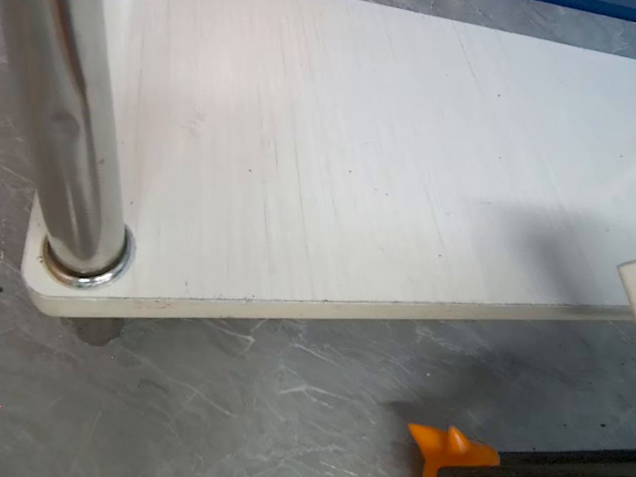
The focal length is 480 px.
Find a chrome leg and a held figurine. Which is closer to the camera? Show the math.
Chrome leg: at (64, 80), depth ≈ 10.9 cm
Held figurine: at (446, 459), depth ≈ 22.2 cm
Comparison: 10.9 < 22.2
Closer to the camera: chrome leg
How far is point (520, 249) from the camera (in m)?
0.237
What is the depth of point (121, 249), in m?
0.171
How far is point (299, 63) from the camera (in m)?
0.260
